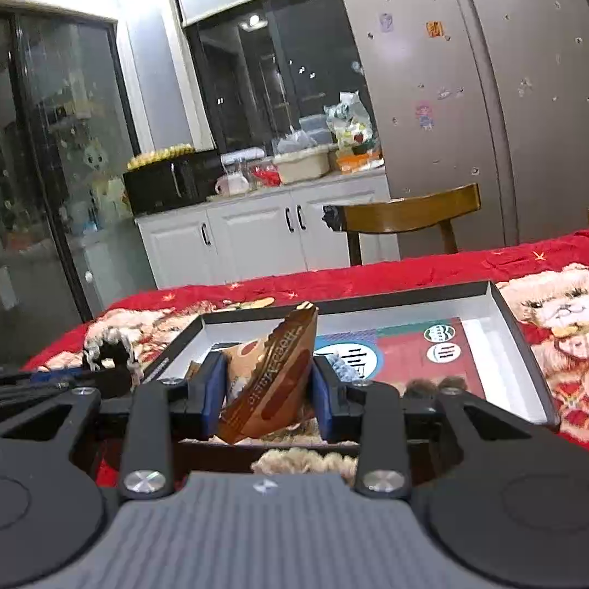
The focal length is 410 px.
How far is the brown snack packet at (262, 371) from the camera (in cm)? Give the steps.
True span ≈ 2.6 cm
Edges: (228, 368), (307, 377)
Span in pixels = sqrt((307 - 228)^2 + (377 - 368)^2) = 80 px
Distance from the camera = focal length * true span / span in pixels = 410 * 2.6 / 80 = 13.3 cm
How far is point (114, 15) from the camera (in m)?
2.153
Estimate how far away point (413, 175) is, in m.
1.321
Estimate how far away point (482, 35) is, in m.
1.075
